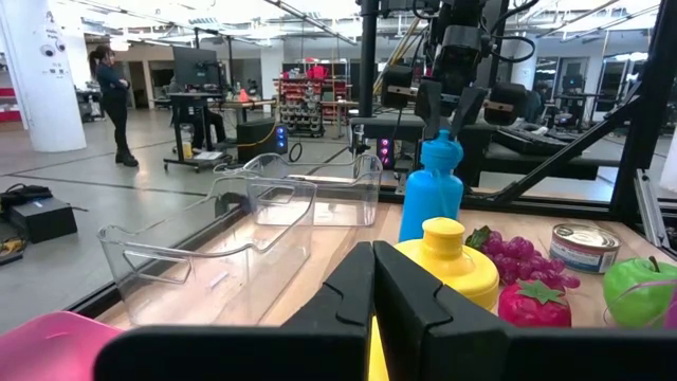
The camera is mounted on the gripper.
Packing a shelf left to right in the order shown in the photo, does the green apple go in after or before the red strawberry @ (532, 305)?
after

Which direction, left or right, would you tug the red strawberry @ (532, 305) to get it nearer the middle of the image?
left

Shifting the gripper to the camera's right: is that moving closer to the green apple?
yes

